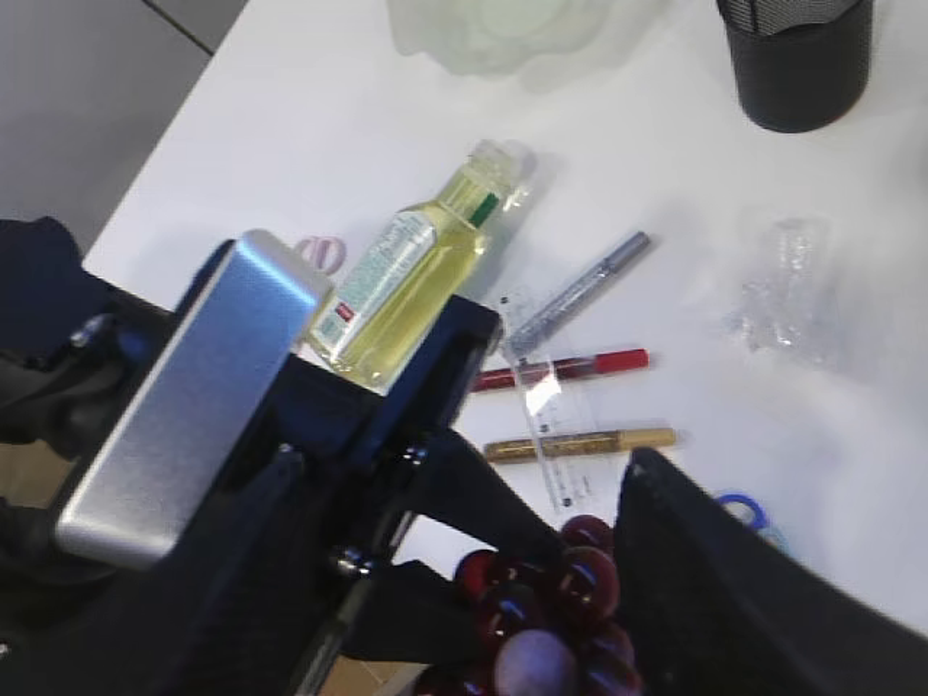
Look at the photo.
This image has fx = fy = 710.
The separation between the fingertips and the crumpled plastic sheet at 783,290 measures 15.2 inches.
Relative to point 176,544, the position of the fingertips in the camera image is higher.
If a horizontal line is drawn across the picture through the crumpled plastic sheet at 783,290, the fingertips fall below it.
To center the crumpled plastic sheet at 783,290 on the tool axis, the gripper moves 8.2 inches right and 3.8 inches down.
